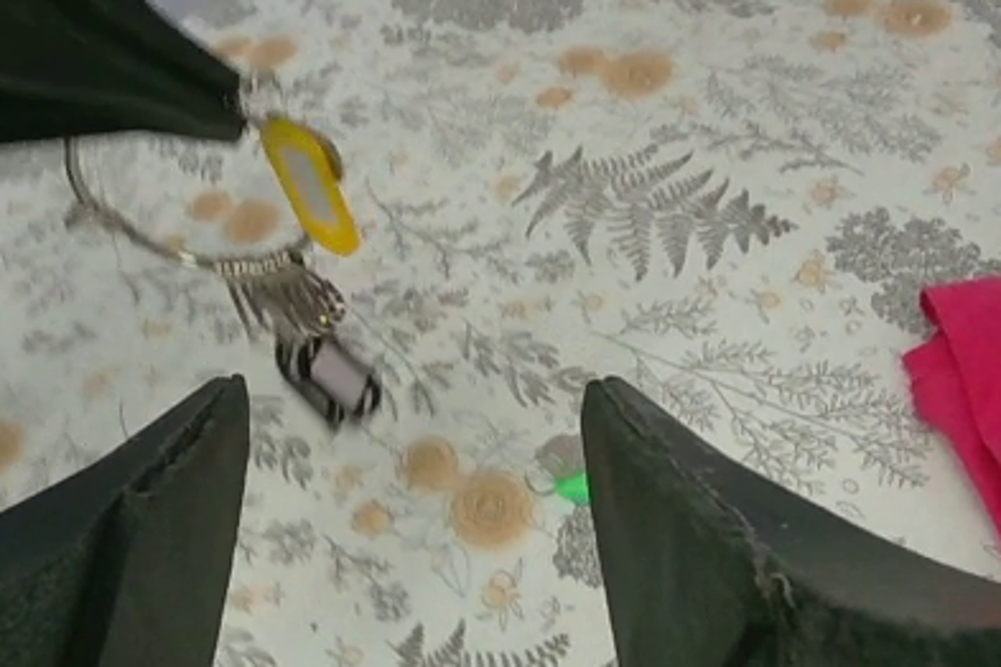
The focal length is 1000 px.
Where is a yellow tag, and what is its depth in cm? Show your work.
Pixel: (306, 166)
Endpoints: (288, 198), (343, 170)
Span in the image = sqrt((343 - 288)^2 + (198 - 170)^2) = 62 px
Actual span ≈ 1.7 cm
Distance from the camera = focal length * actual span / span in the image = 1000 * 1.7 / 62 = 27.4 cm
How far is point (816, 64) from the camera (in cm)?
60.5
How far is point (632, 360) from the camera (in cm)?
49.7
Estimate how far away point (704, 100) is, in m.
0.608
